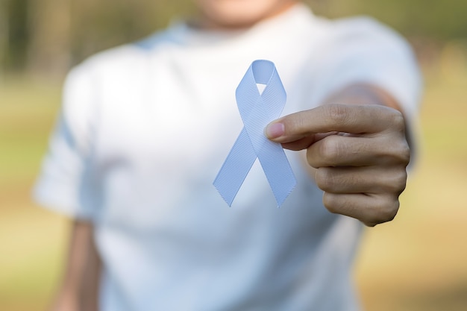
Question: Pixel (x=231, y=119) vs pixel (x=224, y=187), which is nearer the lens?
Answer: pixel (x=224, y=187)

Question: What depth does the camera see the light blue awareness ribbon at? (Unit: m) Leave out the unit.
Answer: 0.687

Question: Distance of pixel (x=123, y=109) from the lens? (Unit: m) Leave out the unit.
Answer: 1.001

Question: Range to pixel (x=252, y=96)? (Unit: m) Leave out the unit.
Answer: 0.682

